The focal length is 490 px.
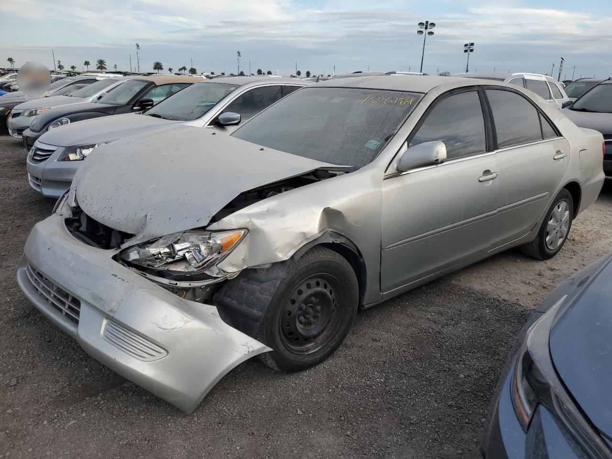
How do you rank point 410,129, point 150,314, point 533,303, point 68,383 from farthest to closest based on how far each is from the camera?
point 533,303 > point 410,129 > point 68,383 > point 150,314

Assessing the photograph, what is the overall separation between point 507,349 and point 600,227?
3.44m

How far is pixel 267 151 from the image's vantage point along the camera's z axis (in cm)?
316

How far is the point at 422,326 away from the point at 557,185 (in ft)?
6.20

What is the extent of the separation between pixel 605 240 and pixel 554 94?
6564 mm

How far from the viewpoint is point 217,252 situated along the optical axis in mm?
2324

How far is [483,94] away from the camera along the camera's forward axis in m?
3.70

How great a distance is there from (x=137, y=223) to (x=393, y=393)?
1.61 m

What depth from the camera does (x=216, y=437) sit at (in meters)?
2.27

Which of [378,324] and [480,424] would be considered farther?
[378,324]

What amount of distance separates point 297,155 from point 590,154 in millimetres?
3037

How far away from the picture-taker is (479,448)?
69.7 inches

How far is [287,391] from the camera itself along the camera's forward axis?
2613 millimetres

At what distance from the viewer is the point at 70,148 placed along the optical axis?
5305mm

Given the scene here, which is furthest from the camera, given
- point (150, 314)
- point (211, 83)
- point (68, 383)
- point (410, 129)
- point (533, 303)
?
point (211, 83)

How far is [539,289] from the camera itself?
157 inches

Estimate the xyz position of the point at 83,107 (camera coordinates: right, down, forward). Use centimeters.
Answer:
(-375, -205, 826)

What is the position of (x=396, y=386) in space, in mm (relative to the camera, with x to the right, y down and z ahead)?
(493, 860, 2682)

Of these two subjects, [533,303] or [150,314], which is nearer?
[150,314]

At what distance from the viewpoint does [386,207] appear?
2.88 metres

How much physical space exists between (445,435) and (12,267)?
3541 millimetres

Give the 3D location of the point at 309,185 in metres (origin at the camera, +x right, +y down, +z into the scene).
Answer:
(0.02, -0.24, 2.65)
